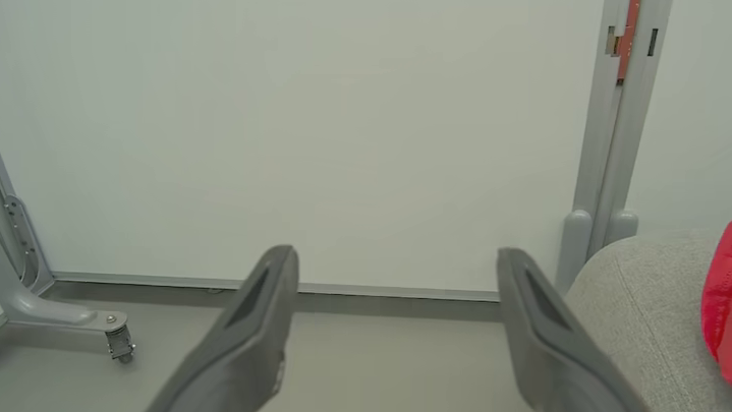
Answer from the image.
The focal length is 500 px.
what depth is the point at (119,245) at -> 91.2 cm
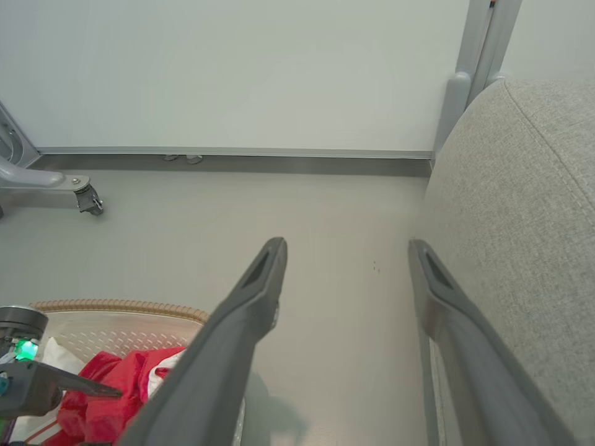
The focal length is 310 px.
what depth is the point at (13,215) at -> 74.2 cm
